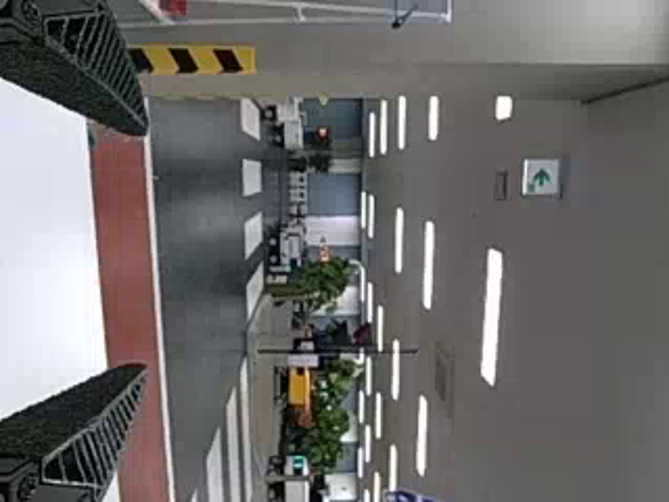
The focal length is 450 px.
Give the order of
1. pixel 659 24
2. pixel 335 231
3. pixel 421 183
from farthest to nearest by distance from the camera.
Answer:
pixel 335 231 > pixel 421 183 > pixel 659 24

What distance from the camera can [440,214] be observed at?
19.856 feet

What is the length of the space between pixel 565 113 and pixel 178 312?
3.12 metres

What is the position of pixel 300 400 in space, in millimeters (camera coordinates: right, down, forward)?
(-733, 3158, 9553)

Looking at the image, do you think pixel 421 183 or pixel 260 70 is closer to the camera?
pixel 260 70

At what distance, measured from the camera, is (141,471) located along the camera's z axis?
2766 millimetres

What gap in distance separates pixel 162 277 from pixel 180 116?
1.33 meters

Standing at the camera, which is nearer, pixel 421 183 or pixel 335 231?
pixel 421 183

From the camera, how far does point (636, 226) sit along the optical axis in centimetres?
230.8

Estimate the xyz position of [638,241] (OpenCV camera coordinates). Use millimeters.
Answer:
(1536, -47, 2298)

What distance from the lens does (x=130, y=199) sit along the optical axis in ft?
8.62

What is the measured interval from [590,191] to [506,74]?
104.8cm

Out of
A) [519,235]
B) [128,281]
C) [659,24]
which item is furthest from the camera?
[519,235]

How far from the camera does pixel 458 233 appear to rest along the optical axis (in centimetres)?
523.5

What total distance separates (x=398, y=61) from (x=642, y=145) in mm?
1339

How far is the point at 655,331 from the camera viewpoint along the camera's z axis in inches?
86.03

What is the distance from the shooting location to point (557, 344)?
3.09 m

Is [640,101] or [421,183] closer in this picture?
[640,101]

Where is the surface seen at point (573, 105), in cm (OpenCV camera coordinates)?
(151.2, -92.0, 286.6)

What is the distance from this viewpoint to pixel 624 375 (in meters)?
2.41

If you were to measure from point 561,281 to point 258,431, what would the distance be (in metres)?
5.85

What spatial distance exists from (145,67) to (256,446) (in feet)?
21.18

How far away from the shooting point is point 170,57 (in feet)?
6.22
